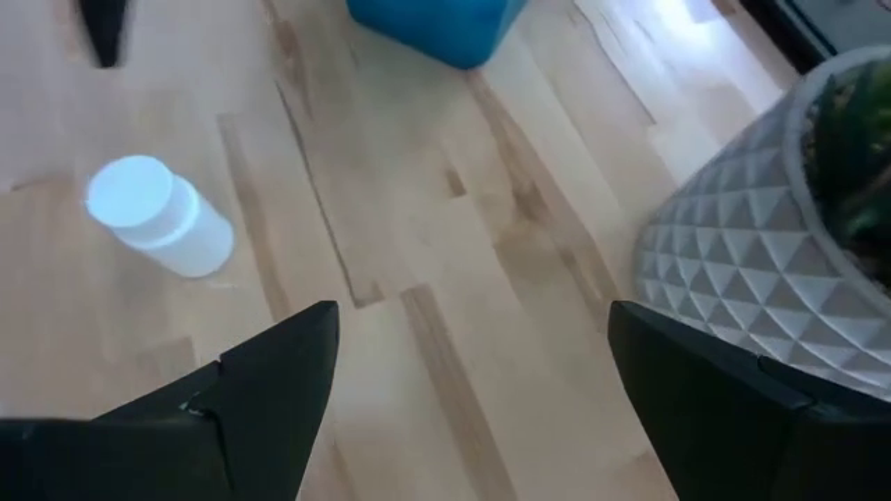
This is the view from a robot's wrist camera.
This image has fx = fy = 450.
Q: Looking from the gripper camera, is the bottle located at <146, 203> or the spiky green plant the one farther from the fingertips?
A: bottle
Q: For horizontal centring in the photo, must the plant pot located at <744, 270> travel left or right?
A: left
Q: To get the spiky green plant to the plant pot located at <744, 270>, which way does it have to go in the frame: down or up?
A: down
